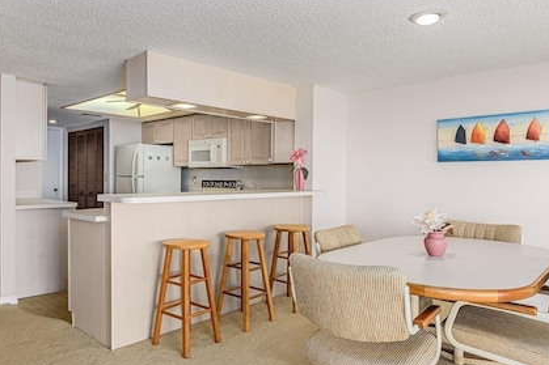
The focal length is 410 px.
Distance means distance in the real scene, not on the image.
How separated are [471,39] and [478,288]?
1.99 m

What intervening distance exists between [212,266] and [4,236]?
202 centimetres

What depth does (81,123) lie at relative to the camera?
691 centimetres

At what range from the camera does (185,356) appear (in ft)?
8.84

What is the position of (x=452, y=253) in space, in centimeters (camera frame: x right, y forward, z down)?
(106, 258, 42)

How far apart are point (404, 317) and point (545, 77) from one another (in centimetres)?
305

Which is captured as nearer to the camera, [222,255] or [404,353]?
[404,353]

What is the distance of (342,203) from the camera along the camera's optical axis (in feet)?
16.1

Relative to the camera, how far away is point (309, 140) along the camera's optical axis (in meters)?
4.46

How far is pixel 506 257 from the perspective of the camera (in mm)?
2456

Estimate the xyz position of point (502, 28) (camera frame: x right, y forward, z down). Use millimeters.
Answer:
(1484, 2818, -1015)

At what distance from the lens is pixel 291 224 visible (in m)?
4.20

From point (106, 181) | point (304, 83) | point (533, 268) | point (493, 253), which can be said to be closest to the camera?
point (533, 268)

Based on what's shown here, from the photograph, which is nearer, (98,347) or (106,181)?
(98,347)

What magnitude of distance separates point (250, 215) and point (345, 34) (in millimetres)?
1761

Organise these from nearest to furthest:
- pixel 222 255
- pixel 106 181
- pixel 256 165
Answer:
pixel 222 255
pixel 256 165
pixel 106 181

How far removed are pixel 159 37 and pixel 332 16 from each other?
1.18 meters

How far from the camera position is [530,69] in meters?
3.72

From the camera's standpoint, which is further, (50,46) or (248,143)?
(248,143)

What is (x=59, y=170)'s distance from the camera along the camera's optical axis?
744cm

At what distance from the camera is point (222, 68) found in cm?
370

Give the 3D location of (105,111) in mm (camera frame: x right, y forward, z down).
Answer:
(-2424, 5763, -1013)

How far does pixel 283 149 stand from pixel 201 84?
1.46 m
